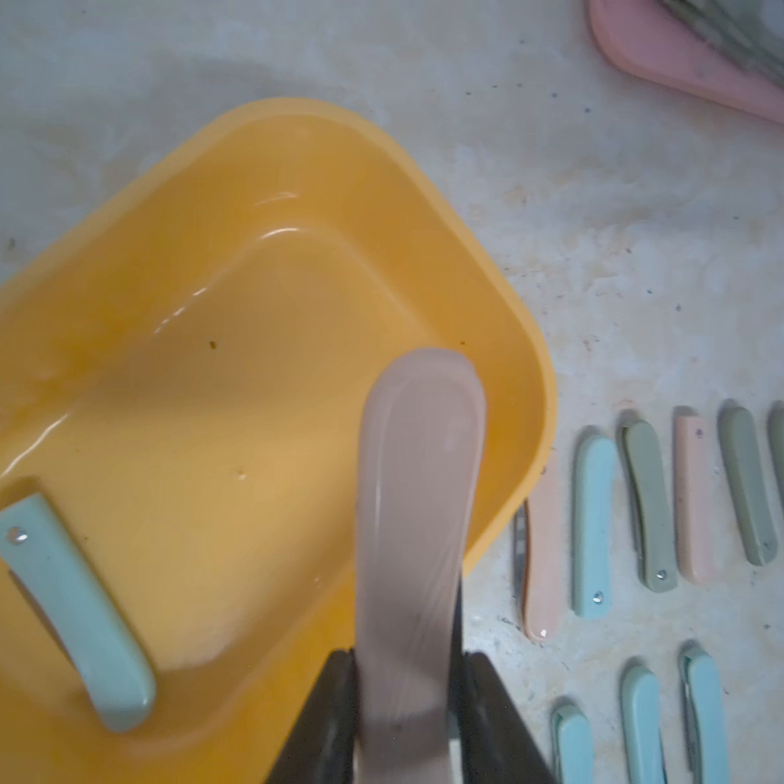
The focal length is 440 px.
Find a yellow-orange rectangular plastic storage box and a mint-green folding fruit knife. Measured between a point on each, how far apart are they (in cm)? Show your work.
Yellow-orange rectangular plastic storage box: at (159, 224), depth: about 15.4 cm
Mint-green folding fruit knife: at (70, 604), depth: about 17.0 cm
Offset across the image: about 13.9 cm
Depth offset = 17.0 - 15.4 = 1.6 cm
Total distance = sqrt(offset across the image^2 + depth offset^2) = sqrt(13.9^2 + 1.6^2) = 14.0 cm
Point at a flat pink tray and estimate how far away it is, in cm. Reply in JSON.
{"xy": [703, 81], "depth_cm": 28.2}
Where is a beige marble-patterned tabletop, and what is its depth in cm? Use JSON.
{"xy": [668, 272], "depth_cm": 28.2}
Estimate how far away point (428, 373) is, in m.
0.078
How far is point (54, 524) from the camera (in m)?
0.172
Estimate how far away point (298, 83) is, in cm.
21.3
